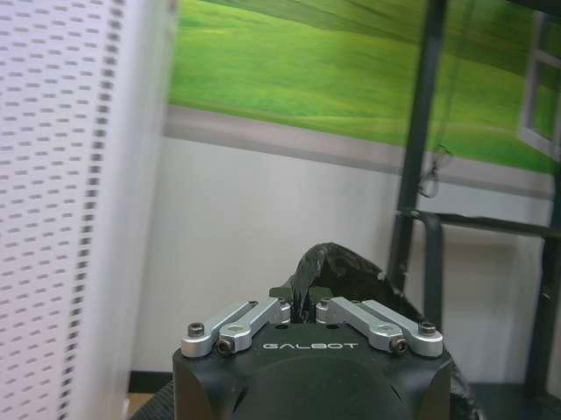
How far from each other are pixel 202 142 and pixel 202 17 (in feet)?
1.077

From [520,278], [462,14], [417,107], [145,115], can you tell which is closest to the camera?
[145,115]

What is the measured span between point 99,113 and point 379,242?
2.736 feet

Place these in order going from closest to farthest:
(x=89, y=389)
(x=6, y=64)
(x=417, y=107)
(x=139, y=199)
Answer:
(x=6, y=64) → (x=89, y=389) → (x=139, y=199) → (x=417, y=107)

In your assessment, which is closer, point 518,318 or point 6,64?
point 6,64

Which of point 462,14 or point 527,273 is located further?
point 527,273

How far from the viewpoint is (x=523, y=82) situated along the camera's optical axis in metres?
1.094

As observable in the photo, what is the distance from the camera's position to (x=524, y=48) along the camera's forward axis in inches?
42.82

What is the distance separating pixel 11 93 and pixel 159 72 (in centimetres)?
23.1

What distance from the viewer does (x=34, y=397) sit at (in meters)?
0.389

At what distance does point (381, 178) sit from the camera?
3.347ft

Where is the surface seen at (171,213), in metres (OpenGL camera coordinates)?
(-0.294, 0.008, -0.913)

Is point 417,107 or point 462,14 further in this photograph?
point 462,14

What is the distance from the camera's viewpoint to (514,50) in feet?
3.547

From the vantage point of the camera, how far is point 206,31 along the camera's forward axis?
2.964 feet

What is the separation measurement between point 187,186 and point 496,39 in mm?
1046

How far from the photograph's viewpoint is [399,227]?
889 mm

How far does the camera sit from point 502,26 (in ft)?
3.505

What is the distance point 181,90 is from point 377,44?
575mm

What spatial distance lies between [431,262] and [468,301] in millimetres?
461

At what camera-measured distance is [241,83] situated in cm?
92.8

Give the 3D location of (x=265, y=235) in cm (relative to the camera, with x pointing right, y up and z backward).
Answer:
(-4.8, -5.5, -96.4)

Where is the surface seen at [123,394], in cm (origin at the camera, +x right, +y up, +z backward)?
(-29.8, -33.3, -64.0)
